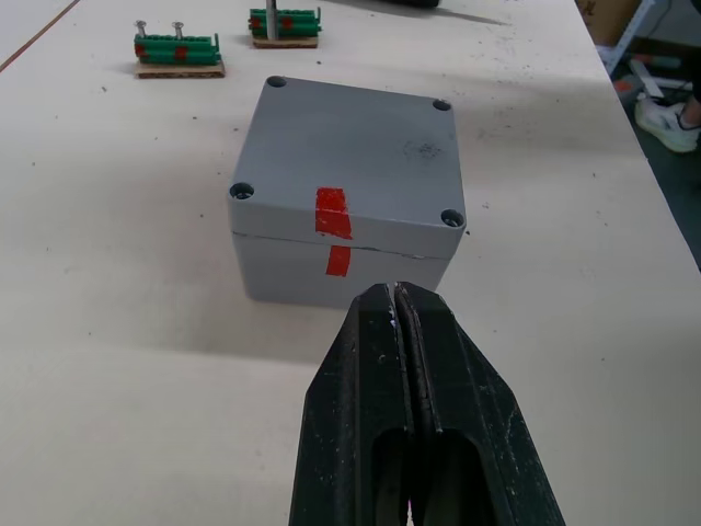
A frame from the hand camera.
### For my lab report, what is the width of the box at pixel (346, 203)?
Approx. 0.07 m.

